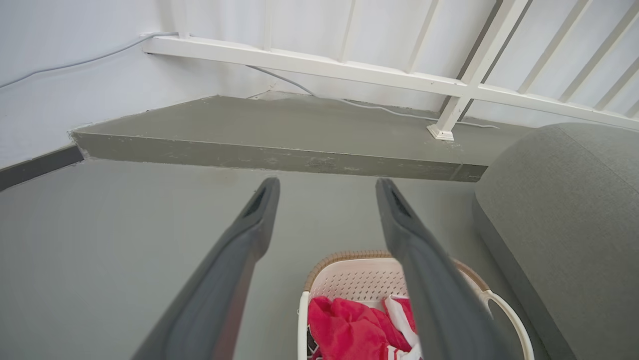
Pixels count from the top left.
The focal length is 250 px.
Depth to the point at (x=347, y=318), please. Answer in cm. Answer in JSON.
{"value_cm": 35.1}

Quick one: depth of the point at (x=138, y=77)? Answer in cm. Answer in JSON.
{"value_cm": 56.9}

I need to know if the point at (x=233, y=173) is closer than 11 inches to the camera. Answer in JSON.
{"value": false}

